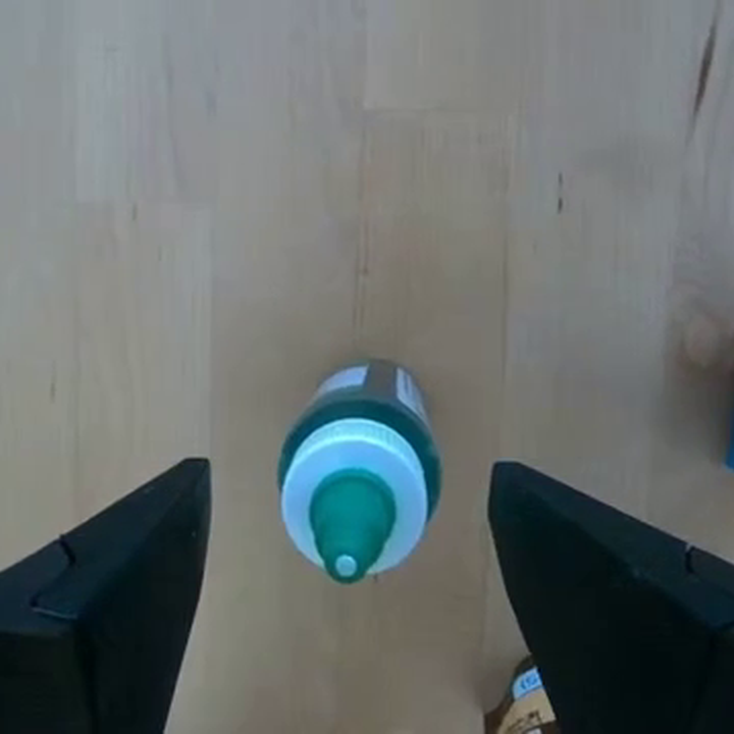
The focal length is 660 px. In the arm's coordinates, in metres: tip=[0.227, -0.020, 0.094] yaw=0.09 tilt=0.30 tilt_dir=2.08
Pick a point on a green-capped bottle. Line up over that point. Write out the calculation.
Green-capped bottle: at (355, 490)
Spot straight below the gripper: (348, 484)
Error right in the picture: about 0.001 m
Error up in the picture: about -0.001 m
Picture right, in the arm's axes = (cos(yaw), sin(yaw)) = (cos(0.09), sin(0.09)) = (0.996, 0.090)
Picture up, in the arm's axes = (-sin(yaw), cos(yaw)) = (-0.090, 0.996)
Move = error right * picture right + error up * picture up = 0.001 * (0.996, 0.090) + (-0.001) * (-0.090, 0.996) = (0.001, -0.001) m
Target = tip + move = (0.227, -0.020) + (0.001, -0.001) = (0.228, -0.021) m
Length of the move = sqrt(0.001^2 + (-0.001)^2) = 0.001 m
Lined up already (within 0.02 m)? 0.001 < 0.02, so yes
